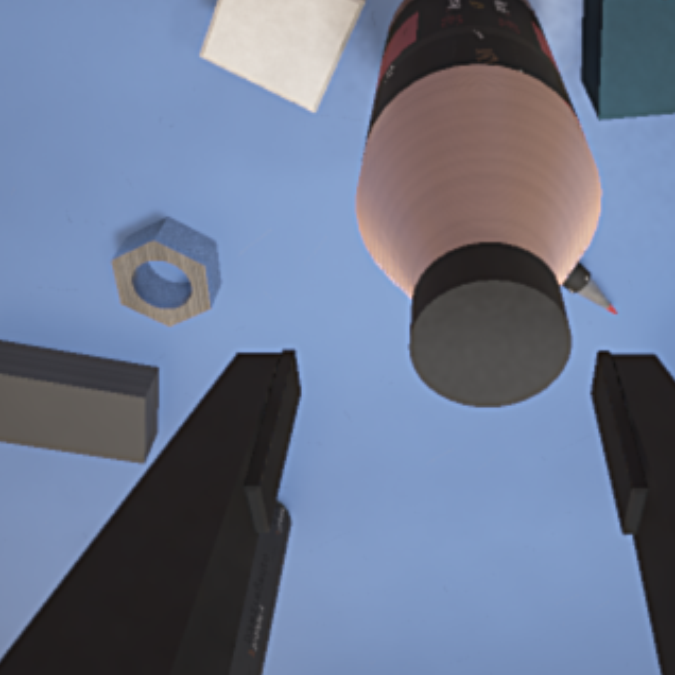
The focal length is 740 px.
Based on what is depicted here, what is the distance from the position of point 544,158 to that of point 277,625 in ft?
1.45

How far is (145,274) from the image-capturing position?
1.117 ft

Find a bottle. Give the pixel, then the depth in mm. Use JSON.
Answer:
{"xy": [476, 187], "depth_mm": 146}

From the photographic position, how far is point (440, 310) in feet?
0.43

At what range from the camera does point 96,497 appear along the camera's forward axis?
0.45 m

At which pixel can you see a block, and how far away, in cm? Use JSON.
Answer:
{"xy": [285, 11], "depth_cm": 23.1}

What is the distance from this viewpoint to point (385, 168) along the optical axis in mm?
164

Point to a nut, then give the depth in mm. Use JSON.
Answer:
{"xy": [160, 289], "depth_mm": 343}

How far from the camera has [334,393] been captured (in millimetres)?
383

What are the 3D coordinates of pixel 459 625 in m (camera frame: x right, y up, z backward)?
(0.083, -0.194, -0.502)

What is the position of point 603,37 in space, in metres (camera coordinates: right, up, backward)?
(0.084, 0.095, -0.223)

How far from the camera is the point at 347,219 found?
320 mm

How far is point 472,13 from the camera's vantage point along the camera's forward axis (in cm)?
20.6

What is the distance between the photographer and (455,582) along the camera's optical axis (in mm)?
473
